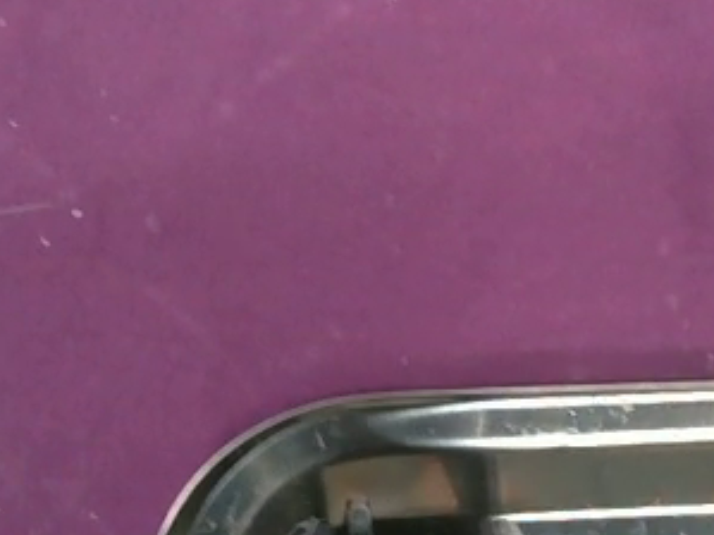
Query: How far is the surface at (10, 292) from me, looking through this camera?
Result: 150 mm
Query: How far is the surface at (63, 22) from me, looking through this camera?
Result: 151 mm
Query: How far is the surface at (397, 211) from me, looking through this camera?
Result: 150 mm
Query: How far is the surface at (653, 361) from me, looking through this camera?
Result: 149 mm
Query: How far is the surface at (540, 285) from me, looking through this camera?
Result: 150 mm
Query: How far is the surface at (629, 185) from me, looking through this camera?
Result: 150 mm
